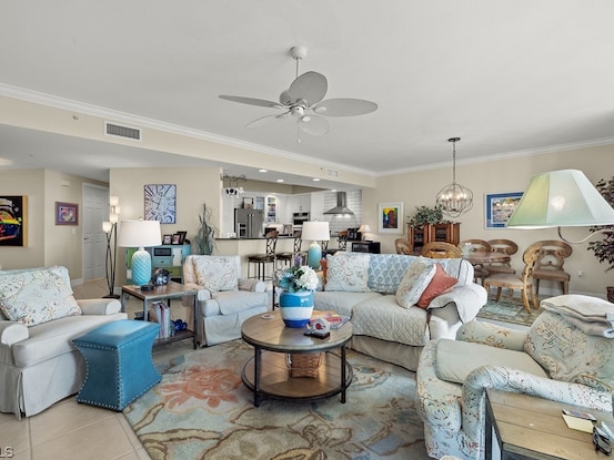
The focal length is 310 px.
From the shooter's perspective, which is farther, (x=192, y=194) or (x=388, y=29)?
(x=192, y=194)

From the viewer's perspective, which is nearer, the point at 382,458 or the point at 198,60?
the point at 382,458

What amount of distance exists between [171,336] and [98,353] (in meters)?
1.04

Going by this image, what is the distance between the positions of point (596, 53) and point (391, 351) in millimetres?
3039

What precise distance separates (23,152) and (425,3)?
17.3ft

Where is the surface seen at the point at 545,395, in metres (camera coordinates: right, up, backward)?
(0.99, -0.69, -1.37)

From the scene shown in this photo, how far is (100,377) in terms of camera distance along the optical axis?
2.18 m

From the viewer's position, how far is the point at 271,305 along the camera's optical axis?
4.76 metres

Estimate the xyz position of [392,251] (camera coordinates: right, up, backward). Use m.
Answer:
(2.12, -0.53, -7.96)

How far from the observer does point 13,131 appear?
327cm

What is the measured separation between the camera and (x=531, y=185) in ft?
5.21

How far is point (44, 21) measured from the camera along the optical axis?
82.1 inches

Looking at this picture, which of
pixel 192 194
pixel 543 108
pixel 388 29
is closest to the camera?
pixel 388 29

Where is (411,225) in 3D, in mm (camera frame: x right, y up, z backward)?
(2339, 99, -7219)

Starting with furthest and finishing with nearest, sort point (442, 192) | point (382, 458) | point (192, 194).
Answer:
1. point (442, 192)
2. point (192, 194)
3. point (382, 458)

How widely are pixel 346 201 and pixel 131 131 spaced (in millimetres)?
6409

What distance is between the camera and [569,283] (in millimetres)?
5561

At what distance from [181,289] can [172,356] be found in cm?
66

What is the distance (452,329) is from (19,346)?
3.26 meters

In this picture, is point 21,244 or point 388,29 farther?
point 21,244

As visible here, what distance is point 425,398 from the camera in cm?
164

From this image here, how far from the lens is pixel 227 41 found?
2.36m

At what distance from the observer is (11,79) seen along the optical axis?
2.85 meters
